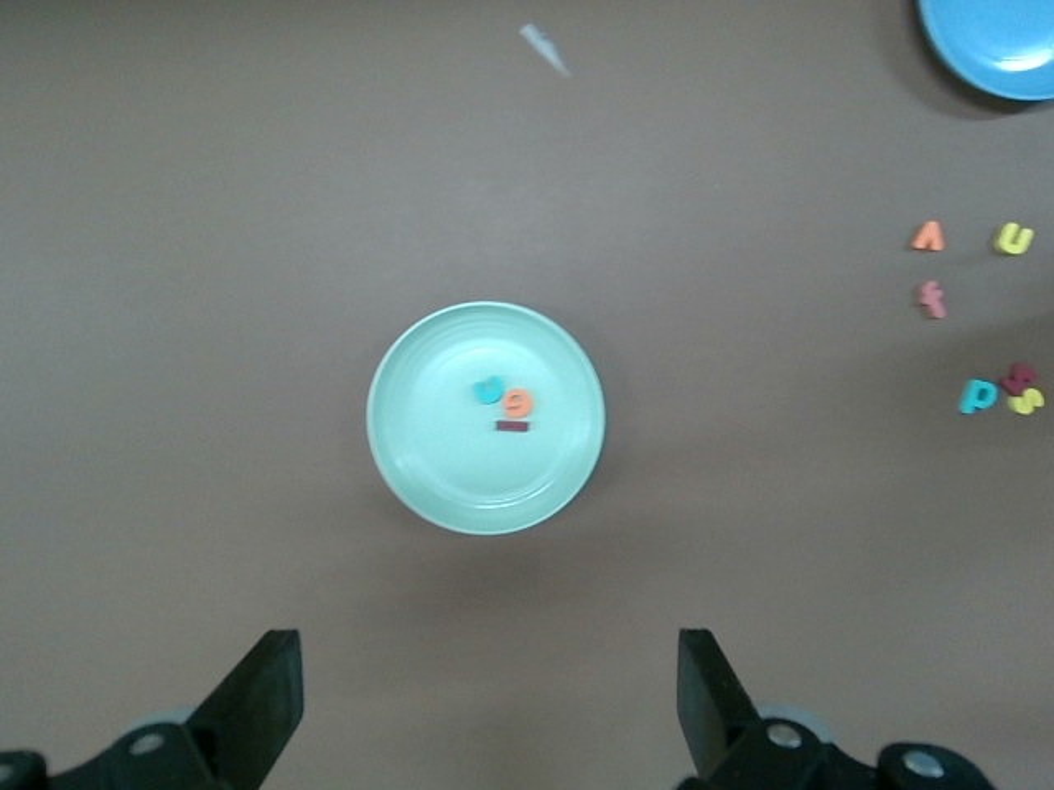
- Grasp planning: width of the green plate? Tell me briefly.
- Around 0.197 m across.
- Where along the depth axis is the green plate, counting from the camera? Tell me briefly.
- Looks like 0.557 m.
